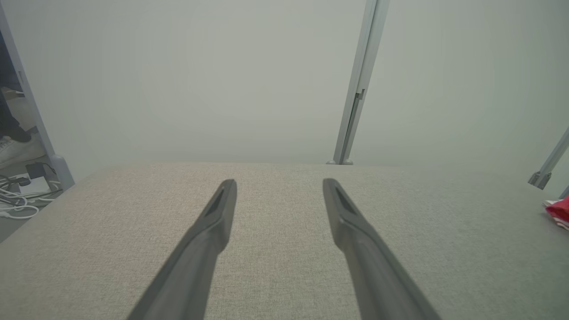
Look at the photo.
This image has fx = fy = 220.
Q1. What's the depth of the surface at (93, 284) in this frame?
[a] 17 inches
[b] 9 inches
A1. [b]

Q2. What's the depth of the surface at (56, 210) in this frame?
[a] 3 inches
[b] 13 inches
[c] 7 inches
[d] 2 inches
A2. [b]

Q3. What's the depth of the surface at (167, 197) in this frame?
[a] 10 inches
[b] 14 inches
A3. [b]

Q4. What's the depth of the surface at (92, 255) in this frame?
[a] 5 inches
[b] 21 inches
[c] 44 inches
[d] 10 inches
A4. [d]

